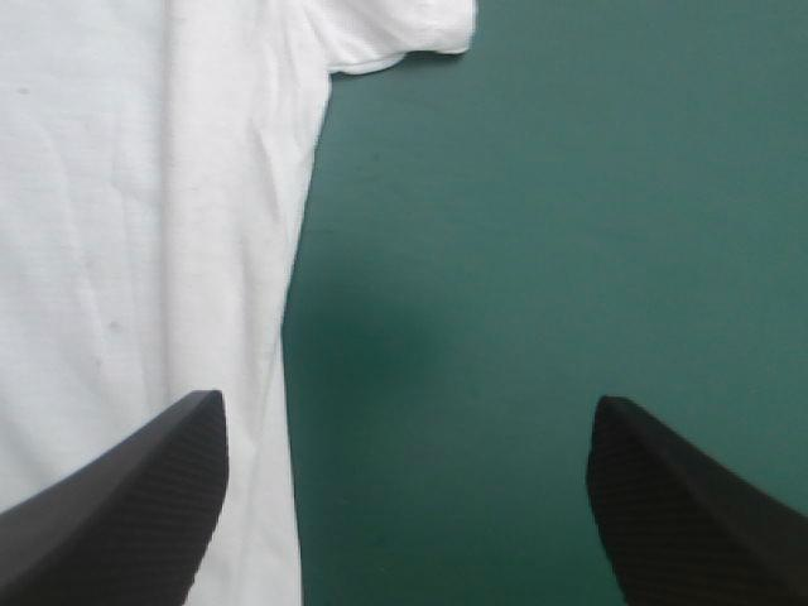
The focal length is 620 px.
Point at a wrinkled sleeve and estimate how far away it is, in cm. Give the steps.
Position in the image: (366, 37)
Edges: (317, 36), (471, 36)
Apparent size = 471 - 317 = 154 px
Real size ≈ 6.3 cm
Depth = focal length · real size / apparent size = 620 · 6.3 / 154 = 25.4 cm
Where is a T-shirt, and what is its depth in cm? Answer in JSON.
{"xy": [160, 120], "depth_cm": 24.8}
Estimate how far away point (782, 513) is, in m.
0.081
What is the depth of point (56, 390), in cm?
23.9
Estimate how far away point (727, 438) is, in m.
0.272
